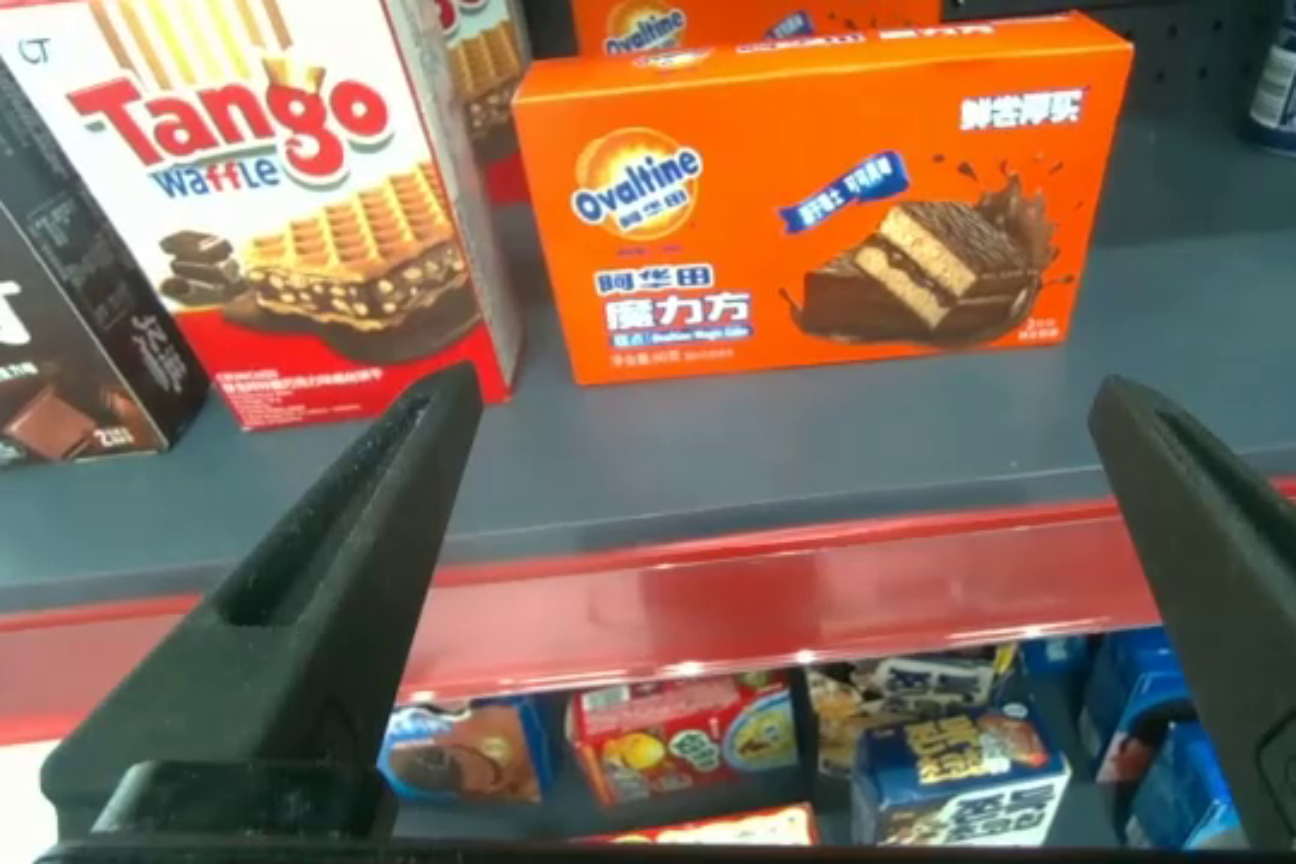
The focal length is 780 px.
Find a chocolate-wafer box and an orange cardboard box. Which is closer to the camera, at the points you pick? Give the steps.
Chocolate-wafer box: pixel (255, 121), depth ~ 20.2 cm
Orange cardboard box: pixel (814, 195), depth ~ 23.4 cm
Compare the depths: 20.2 < 23.4
Answer: chocolate-wafer box
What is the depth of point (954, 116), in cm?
22.1
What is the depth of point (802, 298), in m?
0.256
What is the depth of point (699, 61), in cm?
22.3
